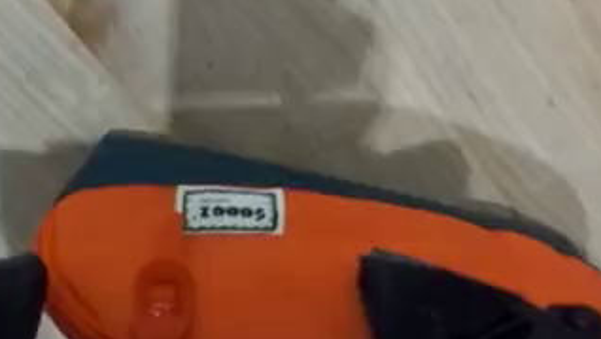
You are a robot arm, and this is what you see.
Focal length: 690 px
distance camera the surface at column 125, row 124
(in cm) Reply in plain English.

That's 26.3 centimetres.

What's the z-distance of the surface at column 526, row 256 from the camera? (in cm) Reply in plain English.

24.0 centimetres from the camera.

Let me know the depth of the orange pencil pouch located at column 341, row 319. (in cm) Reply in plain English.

Approximately 21.7 centimetres.

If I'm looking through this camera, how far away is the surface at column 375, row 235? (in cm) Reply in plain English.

About 23.4 centimetres from the camera.

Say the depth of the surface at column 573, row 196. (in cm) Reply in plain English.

Close to 30.2 centimetres.

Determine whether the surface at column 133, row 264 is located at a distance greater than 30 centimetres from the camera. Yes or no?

no

